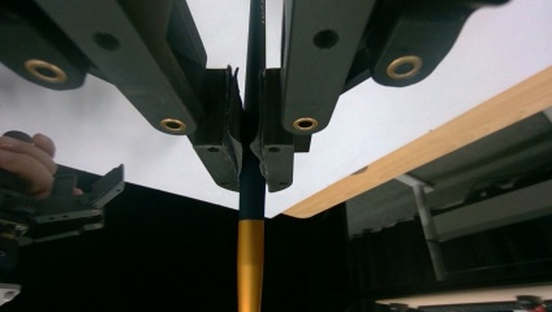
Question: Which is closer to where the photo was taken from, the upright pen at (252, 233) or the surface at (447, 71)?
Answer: The upright pen at (252, 233) is the nearer one.

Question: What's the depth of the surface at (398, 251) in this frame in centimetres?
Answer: Its depth is about 225.7 cm.

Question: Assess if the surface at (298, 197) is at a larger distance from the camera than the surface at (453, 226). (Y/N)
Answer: N

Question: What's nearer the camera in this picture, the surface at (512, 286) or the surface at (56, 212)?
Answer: It's the surface at (56, 212).

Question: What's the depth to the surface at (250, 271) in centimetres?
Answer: The surface at (250, 271) sits about 9.3 cm away.

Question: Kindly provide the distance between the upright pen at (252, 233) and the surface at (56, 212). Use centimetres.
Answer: ~23.6 cm

